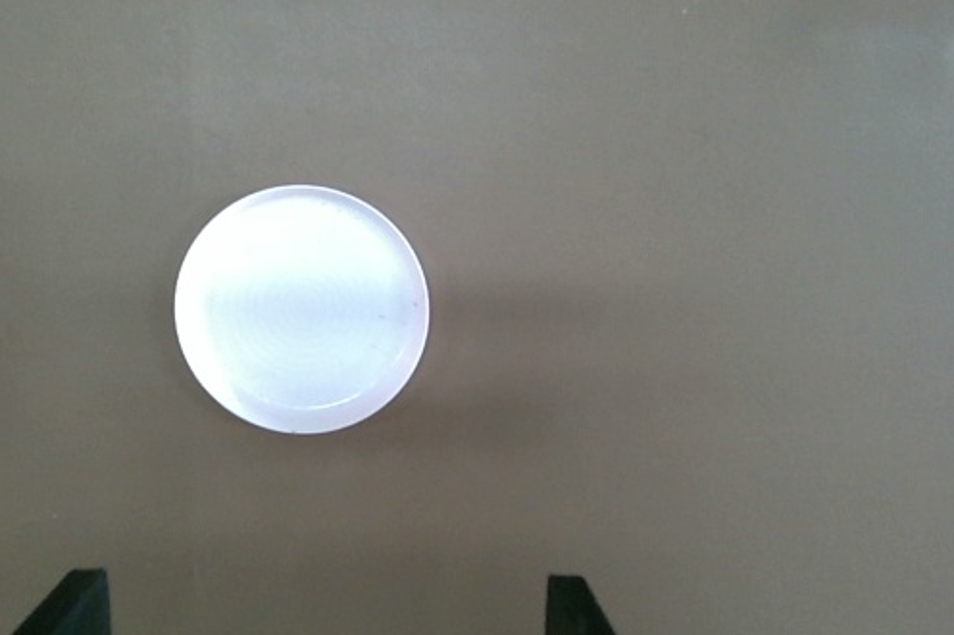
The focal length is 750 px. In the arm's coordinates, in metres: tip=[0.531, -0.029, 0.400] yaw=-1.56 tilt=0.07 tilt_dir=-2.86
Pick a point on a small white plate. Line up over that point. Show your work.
Small white plate: pixel (299, 293)
Spot straight below the gripper: (353, 301)
Error right in the image ≈ -0.040 m
Error up in the image ≈ 0.007 m
Image right, in the arm's axes = (cos(yaw), sin(yaw)) = (cos(-1.56), sin(-1.56)) = (0.011, -1.000)
Image up, in the arm's axes = (-sin(yaw), cos(yaw)) = (1.000, 0.011)
Move = error right * image right + error up * image up = -0.040 * (0.011, -1.000) + 0.007 * (1.000, 0.011) = (0.007, 0.040) m
Goal = tip + move = (0.531, -0.029) + (0.007, 0.040) = (0.538, 0.011) m
Length of the move = sqrt(0.007^2 + 0.040^2) = 0.041 m
Lined up already (within 0.02 m)? 0.041 >= 0.02, so no
